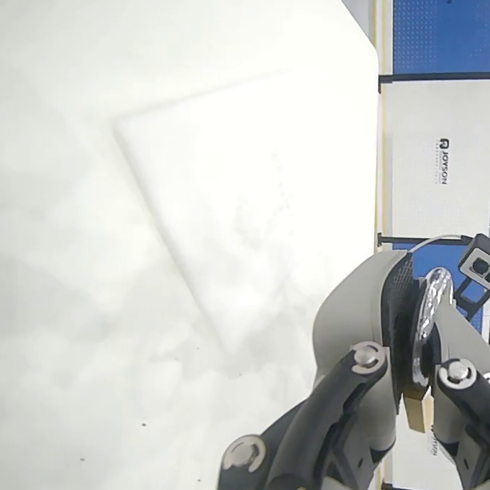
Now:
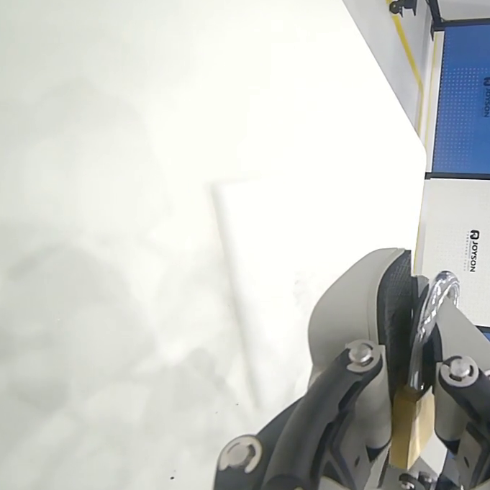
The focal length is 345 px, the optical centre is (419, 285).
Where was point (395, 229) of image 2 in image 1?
[349, 147]
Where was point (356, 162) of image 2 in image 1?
[289, 71]
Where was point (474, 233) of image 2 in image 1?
[444, 142]
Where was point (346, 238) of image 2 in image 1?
[291, 163]
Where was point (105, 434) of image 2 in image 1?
[58, 397]
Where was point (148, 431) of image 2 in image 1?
[105, 387]
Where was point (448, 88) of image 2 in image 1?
out of view
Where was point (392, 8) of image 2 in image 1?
out of view
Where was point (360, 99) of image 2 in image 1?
out of view
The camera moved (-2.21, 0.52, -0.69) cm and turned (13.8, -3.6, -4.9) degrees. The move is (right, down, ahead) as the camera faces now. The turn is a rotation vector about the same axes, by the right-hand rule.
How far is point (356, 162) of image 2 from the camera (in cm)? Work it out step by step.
In image 1: (289, 71)
Lens distortion: too large to triangulate
Depth ~ 42.1 cm
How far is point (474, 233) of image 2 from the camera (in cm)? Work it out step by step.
In image 1: (444, 142)
Lens distortion: small
Without the rotation = (444, 142) rotated by (-13.8, 3.6, 4.9) degrees = (472, 235)
Disparity in x = 472 - 474 = -2 px, too small to triangulate
Depth ~ 325.3 cm
